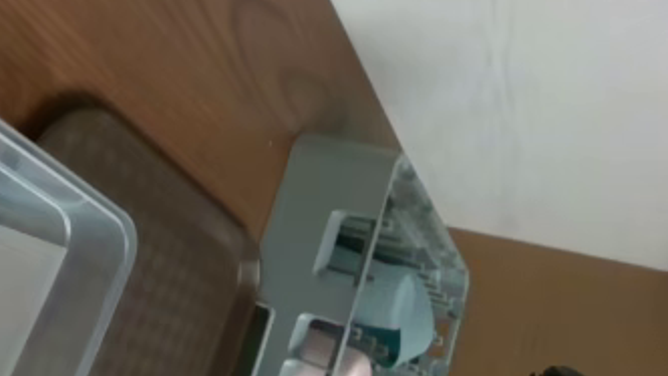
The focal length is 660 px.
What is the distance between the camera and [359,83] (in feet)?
2.464

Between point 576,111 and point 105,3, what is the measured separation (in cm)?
52.7

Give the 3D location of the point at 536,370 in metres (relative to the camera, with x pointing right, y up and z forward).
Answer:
(0.309, -0.286, 1.090)

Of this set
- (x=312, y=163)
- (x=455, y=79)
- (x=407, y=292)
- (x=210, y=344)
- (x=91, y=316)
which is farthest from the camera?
(x=455, y=79)

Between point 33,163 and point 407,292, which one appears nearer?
point 33,163

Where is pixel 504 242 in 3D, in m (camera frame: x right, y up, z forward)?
(0.284, -0.092, 1.184)

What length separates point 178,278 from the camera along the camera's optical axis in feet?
1.585

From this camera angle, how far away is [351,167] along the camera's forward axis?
602 millimetres

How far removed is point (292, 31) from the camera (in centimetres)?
58.5

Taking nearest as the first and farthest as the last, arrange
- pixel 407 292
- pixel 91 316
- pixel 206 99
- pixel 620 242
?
1. pixel 91 316
2. pixel 206 99
3. pixel 407 292
4. pixel 620 242

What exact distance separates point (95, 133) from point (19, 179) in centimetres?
12.3

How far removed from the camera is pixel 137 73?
0.405 m

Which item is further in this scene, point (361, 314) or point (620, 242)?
point (620, 242)

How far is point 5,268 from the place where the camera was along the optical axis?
28.6 centimetres

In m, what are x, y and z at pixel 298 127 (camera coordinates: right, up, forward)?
(-0.036, 0.058, 0.633)

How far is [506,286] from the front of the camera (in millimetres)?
1152

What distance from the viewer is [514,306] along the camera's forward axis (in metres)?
1.137

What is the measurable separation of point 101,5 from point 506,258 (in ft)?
3.077

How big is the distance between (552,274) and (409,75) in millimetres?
546

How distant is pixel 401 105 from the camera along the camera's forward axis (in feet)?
2.702

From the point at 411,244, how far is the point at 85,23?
449mm

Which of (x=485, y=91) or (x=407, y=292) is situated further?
(x=485, y=91)
